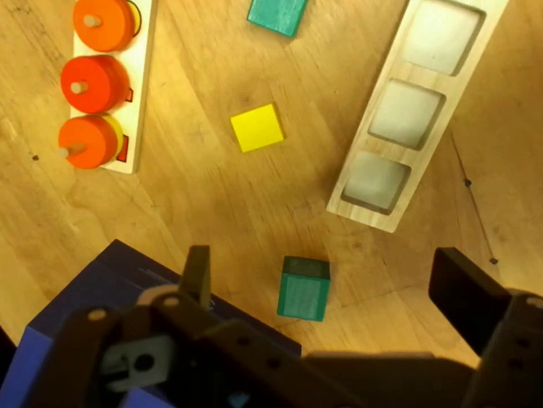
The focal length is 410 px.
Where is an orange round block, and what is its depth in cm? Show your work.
Position in the image: (103, 17)
Endpoints: (74, 26), (134, 26)
Apparent size = 134 - 74 = 60 px
Actual size ≈ 3.8 cm
Depth = focal length * actual size / apparent size = 410 * 3.8 / 60 = 26.0 cm
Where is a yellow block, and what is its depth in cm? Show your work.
Position in the image: (256, 126)
Endpoints: (236, 135), (277, 121)
Apparent size = sqrt((277 - 236)^2 + (135 - 121)^2) = 43 px
Actual size ≈ 3.1 cm
Depth = focal length * actual size / apparent size = 410 * 3.1 / 43 = 29.6 cm
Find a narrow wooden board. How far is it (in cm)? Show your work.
Position in the image: (444, 32)
Endpoints: (375, 84), (448, 120)
Apparent size = sqrt((448 - 375)^2 + (120 - 84)^2) = 81 px
Actual size ≈ 5.3 cm
Depth = focal length * actual size / apparent size = 410 * 5.3 / 81 = 26.8 cm
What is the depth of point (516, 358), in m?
0.087
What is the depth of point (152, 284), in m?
0.337
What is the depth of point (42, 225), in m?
0.369
